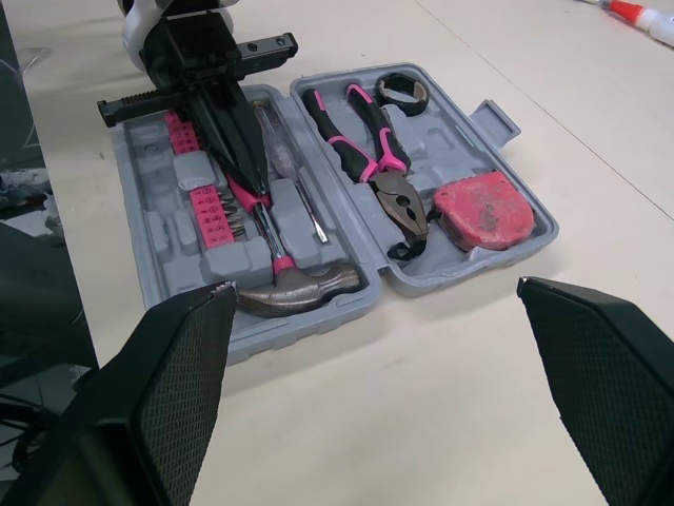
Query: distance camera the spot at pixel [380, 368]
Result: 214mm.
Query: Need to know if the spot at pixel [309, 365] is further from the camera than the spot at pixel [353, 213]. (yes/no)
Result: No.
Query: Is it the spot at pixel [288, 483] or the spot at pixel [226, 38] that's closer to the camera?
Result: The spot at pixel [288, 483].
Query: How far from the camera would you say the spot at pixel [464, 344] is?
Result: 226mm.
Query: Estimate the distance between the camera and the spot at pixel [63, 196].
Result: 256mm.
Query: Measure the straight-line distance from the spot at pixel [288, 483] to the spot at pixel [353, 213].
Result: 150mm.
